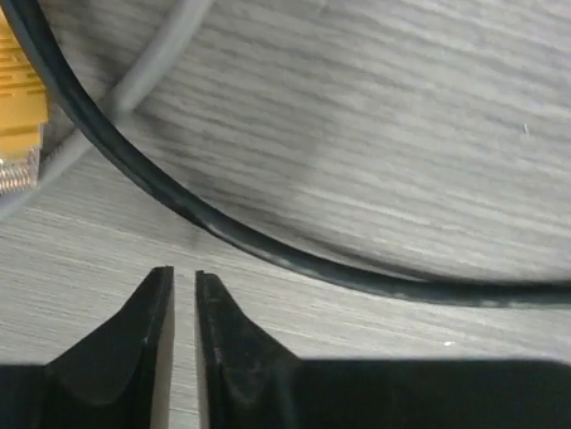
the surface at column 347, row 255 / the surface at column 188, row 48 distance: 7.9 centimetres
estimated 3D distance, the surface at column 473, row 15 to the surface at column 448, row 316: 10.7 centimetres
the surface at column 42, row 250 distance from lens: 15.7 centimetres
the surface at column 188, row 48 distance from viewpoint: 10.9 centimetres
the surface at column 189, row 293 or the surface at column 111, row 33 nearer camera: the surface at column 111, row 33
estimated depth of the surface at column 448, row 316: 18.7 centimetres
